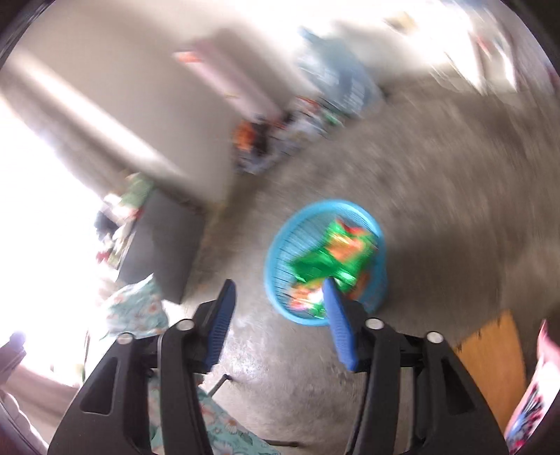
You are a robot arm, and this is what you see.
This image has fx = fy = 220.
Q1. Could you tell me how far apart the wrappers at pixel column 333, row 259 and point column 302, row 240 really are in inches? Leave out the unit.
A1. 4.6

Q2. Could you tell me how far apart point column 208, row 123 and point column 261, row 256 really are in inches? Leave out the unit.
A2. 37.4

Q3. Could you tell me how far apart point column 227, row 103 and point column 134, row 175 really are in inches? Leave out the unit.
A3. 32.2

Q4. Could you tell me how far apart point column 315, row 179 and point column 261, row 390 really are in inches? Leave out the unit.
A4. 32.1

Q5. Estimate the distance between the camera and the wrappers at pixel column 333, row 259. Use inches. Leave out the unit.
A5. 16.2

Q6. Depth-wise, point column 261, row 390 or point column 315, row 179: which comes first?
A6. point column 261, row 390

